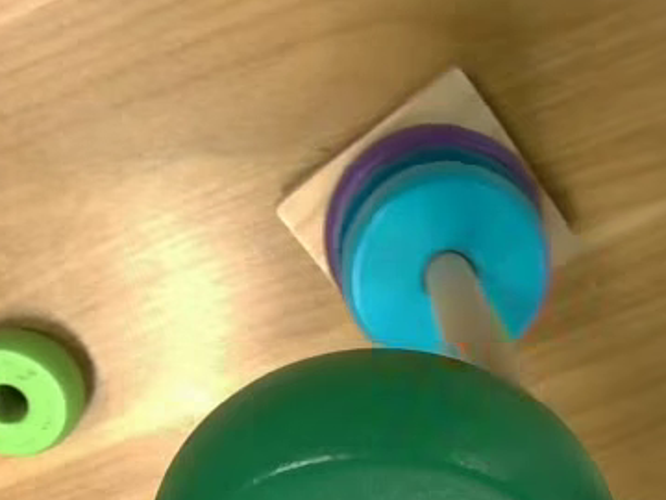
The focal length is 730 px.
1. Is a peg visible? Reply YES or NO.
YES
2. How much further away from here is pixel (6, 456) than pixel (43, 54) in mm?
44 mm
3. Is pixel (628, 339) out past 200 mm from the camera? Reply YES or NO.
YES
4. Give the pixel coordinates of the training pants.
I can't spot any training pants.
